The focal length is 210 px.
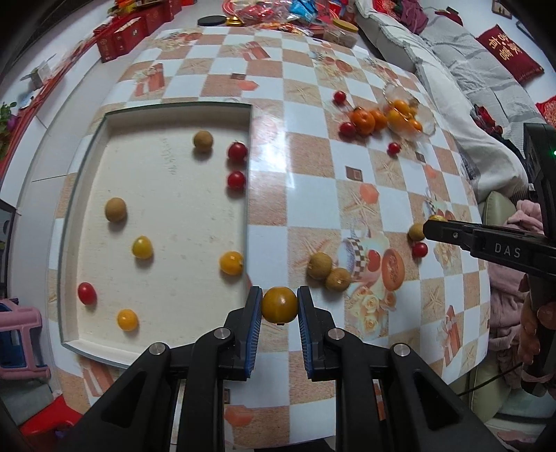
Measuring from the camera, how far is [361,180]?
0.26 meters

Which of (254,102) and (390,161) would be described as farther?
(390,161)

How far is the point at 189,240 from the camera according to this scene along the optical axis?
0.658 ft

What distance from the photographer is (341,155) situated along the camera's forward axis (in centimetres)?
26.8

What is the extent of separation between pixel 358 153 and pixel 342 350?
27.9cm

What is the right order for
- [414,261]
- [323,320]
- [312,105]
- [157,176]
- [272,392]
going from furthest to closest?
[312,105], [414,261], [157,176], [272,392], [323,320]

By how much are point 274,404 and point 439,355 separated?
25.9cm

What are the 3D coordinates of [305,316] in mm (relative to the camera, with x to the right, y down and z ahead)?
(12, 36, 91)

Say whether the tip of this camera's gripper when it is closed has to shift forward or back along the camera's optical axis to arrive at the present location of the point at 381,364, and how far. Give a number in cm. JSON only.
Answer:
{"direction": "back", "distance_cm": 6.8}

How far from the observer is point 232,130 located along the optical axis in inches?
9.53

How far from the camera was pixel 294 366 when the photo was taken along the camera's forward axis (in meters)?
0.19

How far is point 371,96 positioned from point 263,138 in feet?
0.87

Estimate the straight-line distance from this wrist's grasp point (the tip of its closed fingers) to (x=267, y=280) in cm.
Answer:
8.2

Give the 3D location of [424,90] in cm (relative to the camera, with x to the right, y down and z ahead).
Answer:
(40.3, -41.0, 39.2)

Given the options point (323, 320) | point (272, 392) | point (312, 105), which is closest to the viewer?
point (323, 320)

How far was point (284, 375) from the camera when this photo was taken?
0.19m

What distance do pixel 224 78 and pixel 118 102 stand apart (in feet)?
0.60

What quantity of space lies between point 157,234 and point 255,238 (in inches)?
4.06

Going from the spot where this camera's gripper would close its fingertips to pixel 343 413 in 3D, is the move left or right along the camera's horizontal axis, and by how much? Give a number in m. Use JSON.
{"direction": "right", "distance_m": 0.018}

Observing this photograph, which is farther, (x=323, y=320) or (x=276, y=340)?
(x=276, y=340)

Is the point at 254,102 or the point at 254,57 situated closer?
the point at 254,102

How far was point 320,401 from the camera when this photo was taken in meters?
0.19

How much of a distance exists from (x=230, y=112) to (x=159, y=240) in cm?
17.3

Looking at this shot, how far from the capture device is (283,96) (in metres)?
0.28

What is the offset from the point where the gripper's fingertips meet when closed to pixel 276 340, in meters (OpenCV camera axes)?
(-0.003, 0.069, 0.068)

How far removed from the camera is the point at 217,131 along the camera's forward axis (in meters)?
0.24

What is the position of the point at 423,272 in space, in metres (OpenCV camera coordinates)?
(0.202, 0.050, 0.252)
